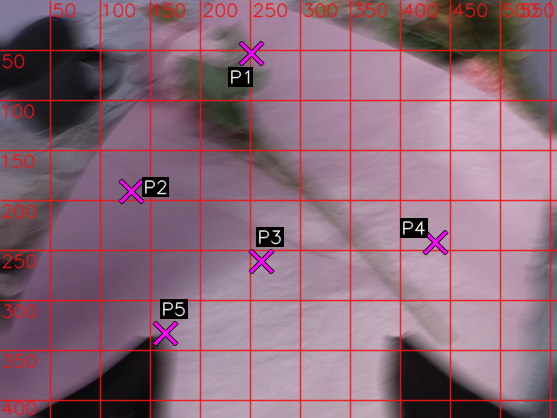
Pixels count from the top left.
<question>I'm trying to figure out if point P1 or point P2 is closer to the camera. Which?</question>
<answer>point P2</answer>
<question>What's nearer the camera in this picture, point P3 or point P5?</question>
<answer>point P5</answer>
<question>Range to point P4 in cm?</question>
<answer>28.2</answer>
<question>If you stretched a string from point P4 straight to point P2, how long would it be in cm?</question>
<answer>29.5</answer>
